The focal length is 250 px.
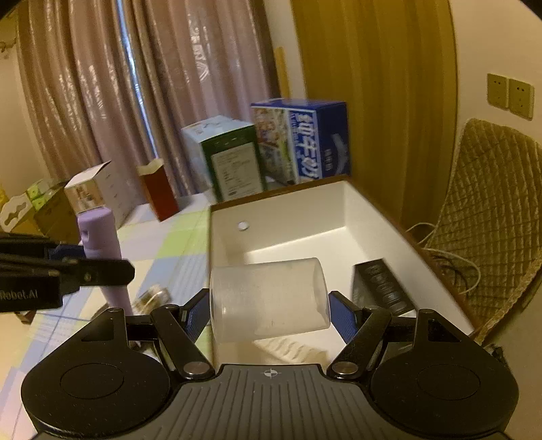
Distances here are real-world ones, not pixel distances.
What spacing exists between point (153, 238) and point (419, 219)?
87.6 cm

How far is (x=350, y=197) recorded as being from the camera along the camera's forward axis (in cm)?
43.4

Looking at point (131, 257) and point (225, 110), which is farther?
point (225, 110)

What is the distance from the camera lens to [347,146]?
20.27 inches

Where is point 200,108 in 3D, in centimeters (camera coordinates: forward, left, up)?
(129.5, 40.0, 72.4)

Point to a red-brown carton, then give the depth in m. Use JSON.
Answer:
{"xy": [158, 190], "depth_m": 0.607}

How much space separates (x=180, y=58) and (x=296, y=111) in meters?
1.125

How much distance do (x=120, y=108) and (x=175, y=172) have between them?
56.7 cm

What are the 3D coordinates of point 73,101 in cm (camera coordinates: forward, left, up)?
(111.1, 129.6, 87.4)

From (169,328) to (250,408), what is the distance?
4.5 cm

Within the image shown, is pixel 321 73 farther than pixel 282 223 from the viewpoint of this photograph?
Yes

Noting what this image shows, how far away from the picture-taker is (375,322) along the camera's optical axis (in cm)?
8.2

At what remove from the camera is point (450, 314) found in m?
0.205

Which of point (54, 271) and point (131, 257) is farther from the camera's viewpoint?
point (131, 257)

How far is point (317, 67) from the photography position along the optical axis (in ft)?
1.740

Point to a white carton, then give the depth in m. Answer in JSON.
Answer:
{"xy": [98, 190], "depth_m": 0.579}

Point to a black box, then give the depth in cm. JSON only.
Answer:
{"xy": [383, 284], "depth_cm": 27.4}

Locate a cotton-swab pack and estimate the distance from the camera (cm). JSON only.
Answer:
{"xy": [152, 296], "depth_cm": 40.1}

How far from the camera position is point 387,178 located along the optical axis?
0.718m

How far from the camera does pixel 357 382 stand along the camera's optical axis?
0.054m

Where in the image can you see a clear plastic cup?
(269, 300)

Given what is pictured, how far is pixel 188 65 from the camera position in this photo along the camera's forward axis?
114.0 cm
